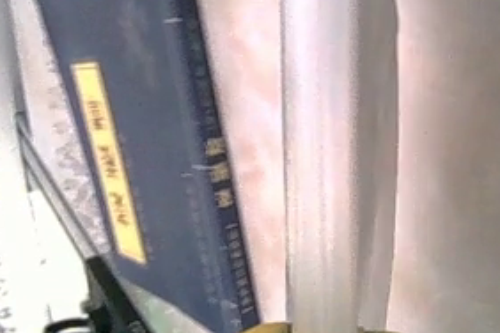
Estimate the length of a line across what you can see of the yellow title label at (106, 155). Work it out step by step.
Physical size ≈ 9.1 cm
Edge pixels: (84, 63), (132, 257)
Apparent size = √((132 − 84)² + (257 − 63)²) = 200 px
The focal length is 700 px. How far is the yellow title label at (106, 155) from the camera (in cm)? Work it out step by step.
Depth = focal length × physical size / apparent size = 700 × 9.1 / 200 = 31.9 cm
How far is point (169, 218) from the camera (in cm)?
26.8
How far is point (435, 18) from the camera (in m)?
0.134
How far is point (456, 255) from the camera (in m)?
0.146
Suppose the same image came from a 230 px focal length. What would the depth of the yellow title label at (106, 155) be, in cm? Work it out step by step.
Depth = focal length × physical size / apparent size = 230 × 9.1 / 200 = 10.5 cm
